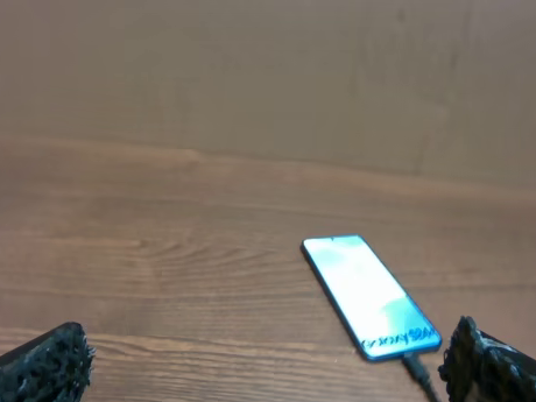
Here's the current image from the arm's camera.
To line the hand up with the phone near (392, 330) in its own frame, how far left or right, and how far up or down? Right by 10.0 centimetres and down by 15.9 centimetres
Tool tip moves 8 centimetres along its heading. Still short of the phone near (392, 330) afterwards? Yes
